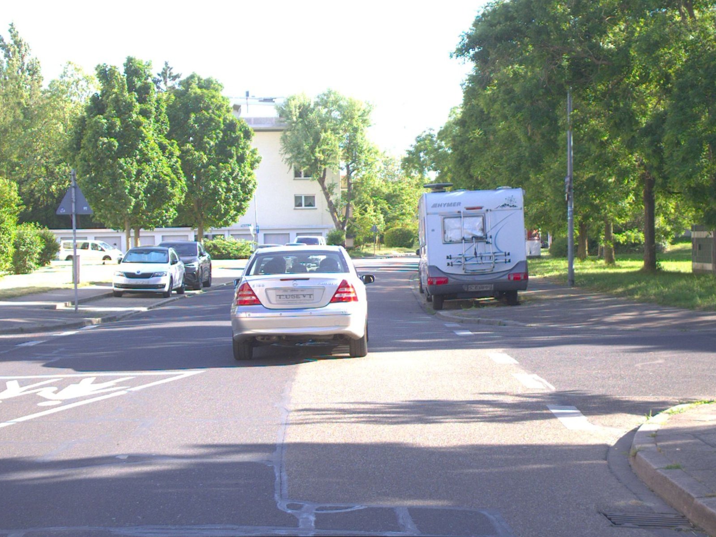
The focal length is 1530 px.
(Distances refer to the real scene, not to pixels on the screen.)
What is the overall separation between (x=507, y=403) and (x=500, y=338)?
8924mm

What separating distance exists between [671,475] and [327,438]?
2.98m

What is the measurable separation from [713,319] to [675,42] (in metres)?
8.57

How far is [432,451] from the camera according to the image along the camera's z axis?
11.4 m

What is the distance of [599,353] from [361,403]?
606cm

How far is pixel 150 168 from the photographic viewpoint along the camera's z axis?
72.0 m

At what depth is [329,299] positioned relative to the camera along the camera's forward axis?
17.9 metres

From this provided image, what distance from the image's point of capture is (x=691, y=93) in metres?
32.5

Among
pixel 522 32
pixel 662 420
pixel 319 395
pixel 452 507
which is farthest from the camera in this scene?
pixel 522 32

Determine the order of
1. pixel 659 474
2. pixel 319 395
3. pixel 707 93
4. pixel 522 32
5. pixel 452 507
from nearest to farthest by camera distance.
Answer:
pixel 452 507, pixel 659 474, pixel 319 395, pixel 707 93, pixel 522 32

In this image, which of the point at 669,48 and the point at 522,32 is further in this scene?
the point at 522,32

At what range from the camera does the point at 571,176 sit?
4255 centimetres

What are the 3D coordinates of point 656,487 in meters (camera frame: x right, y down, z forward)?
(1.95, 1.42, 10.05)

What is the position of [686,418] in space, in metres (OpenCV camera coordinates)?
(2.72, 1.23, 12.72)

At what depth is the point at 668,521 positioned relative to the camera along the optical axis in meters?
8.99

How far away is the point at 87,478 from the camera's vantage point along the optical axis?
9913 mm

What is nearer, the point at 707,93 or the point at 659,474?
the point at 659,474

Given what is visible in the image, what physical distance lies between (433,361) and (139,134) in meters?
55.4

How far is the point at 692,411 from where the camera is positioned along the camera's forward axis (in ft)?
43.6

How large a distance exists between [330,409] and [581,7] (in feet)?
80.4

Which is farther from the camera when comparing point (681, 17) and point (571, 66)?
point (571, 66)

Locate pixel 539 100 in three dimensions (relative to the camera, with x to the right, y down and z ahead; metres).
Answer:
(4.16, -3.81, 35.18)

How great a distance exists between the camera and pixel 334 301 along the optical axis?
18.0 meters
